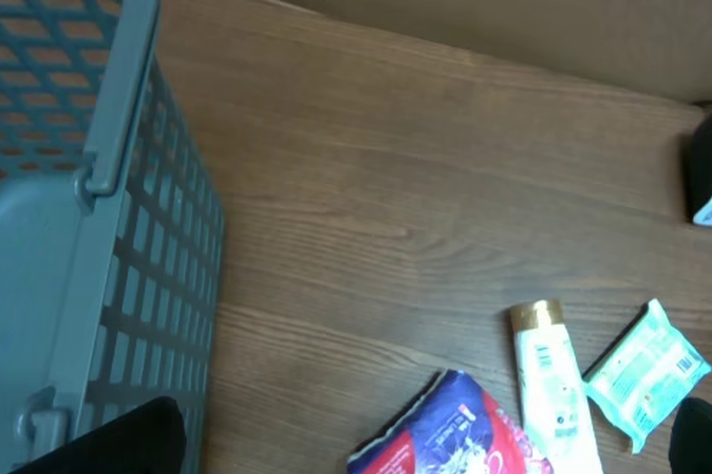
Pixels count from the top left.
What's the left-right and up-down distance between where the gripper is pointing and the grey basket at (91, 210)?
Left 142 mm and up 3 mm.
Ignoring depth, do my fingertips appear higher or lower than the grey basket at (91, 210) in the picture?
Lower.
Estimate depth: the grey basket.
201 mm.
